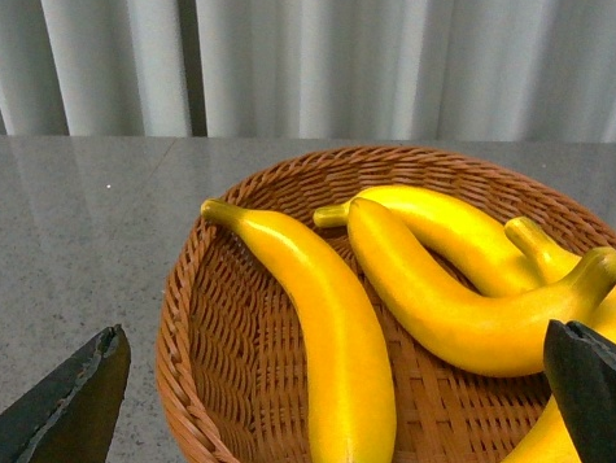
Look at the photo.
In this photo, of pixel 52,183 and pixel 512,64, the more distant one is pixel 512,64.
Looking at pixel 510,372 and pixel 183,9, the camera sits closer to pixel 510,372.
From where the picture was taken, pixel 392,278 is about 31 centimeters away.
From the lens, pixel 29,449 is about 7 centimeters away.
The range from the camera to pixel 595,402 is 9 centimeters.
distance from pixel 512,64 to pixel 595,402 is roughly 58 centimeters
